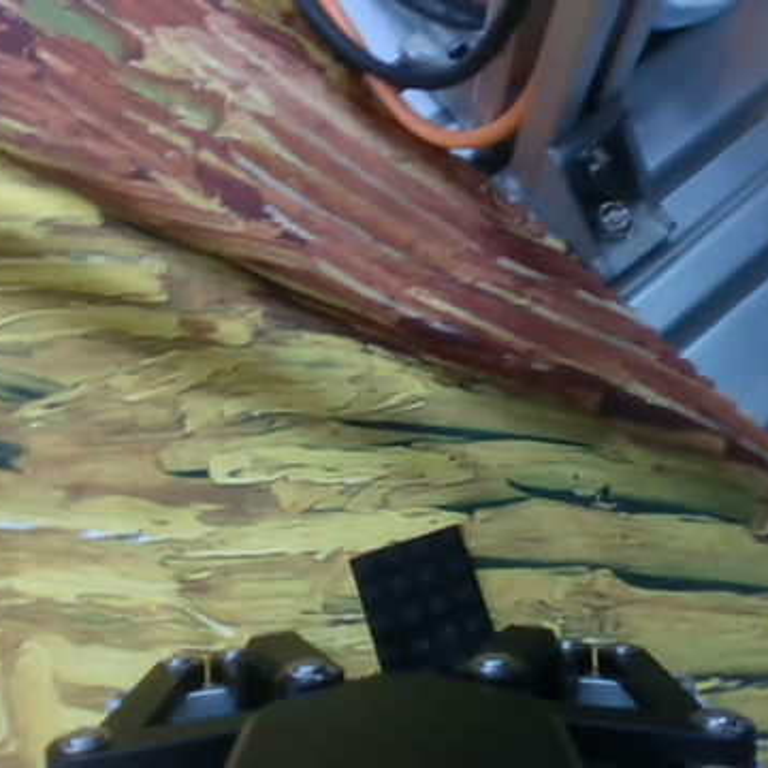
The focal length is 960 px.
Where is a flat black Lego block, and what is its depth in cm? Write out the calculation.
Pixel: (423, 602)
Edges: (368, 623), (480, 589)
Size in the image = √((480 - 368)² + (623 - 589)²) = 117 px
True size ≈ 3.0 cm
Depth = focal length × true size / size in the image = 960 × 3.0 / 117 = 24.6 cm
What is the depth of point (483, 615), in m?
0.248
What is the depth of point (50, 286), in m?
0.258
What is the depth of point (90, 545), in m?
0.254
